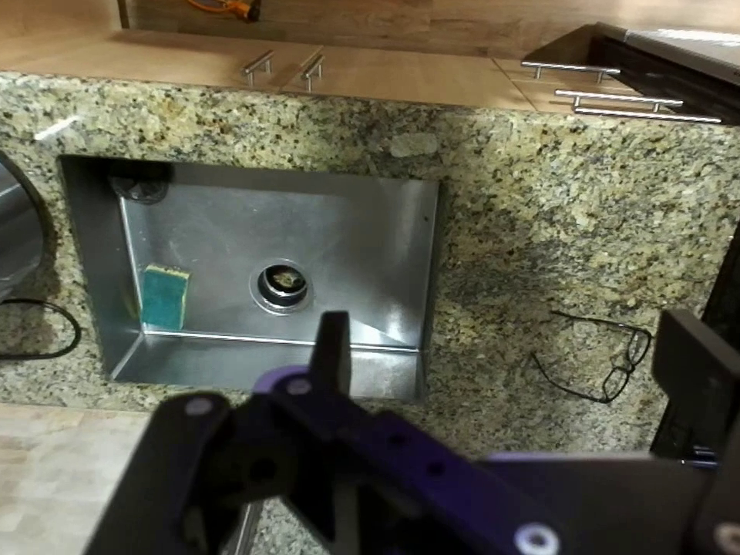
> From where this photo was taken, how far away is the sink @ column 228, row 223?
959 millimetres.
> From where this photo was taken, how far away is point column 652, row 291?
792 millimetres.
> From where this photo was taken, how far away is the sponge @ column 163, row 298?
1028 millimetres.
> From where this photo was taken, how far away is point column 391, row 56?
1193 millimetres.
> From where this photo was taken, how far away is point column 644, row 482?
90 millimetres.
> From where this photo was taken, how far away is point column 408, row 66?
1049 millimetres.
